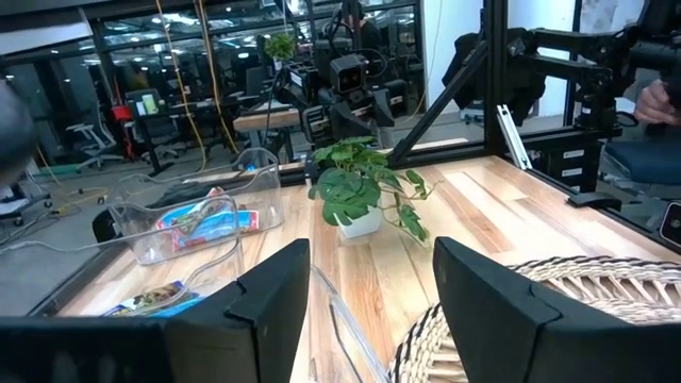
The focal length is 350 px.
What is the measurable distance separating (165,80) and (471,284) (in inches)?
174.19

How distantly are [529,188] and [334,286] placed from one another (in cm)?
39.5

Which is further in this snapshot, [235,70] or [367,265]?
[235,70]

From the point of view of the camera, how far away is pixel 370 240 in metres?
0.493

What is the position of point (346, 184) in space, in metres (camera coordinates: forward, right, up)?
(0.444, 0.004, 0.013)

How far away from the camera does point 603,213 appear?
481 millimetres

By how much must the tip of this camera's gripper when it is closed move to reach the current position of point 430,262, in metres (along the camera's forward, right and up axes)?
(0.314, 0.097, -0.064)

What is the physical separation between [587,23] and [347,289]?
284.7 cm

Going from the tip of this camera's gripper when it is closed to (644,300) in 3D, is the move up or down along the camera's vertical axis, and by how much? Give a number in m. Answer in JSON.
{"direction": "down", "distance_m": 0.075}

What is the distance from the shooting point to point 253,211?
57.2 cm

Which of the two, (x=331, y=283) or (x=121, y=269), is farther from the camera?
(x=121, y=269)

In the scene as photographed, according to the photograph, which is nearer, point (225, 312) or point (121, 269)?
point (225, 312)

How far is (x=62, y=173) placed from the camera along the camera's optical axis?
158.49 inches

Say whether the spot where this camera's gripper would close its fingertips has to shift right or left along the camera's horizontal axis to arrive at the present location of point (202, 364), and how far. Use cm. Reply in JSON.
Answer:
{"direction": "left", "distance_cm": 2.8}

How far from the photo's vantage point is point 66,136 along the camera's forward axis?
409.5 centimetres

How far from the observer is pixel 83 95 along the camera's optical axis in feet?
12.935

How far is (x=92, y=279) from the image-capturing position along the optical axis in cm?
49.5

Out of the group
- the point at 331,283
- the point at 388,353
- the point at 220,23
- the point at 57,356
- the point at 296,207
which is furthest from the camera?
the point at 220,23

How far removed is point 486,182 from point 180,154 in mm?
4037

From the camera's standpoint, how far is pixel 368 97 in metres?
0.568

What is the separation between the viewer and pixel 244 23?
361.5 cm

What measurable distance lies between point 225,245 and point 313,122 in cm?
23.8

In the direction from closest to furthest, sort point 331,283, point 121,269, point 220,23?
point 331,283 → point 121,269 → point 220,23

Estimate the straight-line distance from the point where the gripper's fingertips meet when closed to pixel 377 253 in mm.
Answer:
357

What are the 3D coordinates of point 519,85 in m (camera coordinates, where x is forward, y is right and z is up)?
(0.764, 0.394, 0.243)

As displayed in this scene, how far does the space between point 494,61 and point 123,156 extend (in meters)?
4.543

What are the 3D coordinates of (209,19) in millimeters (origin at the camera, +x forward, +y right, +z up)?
(3593, -1412, 1837)
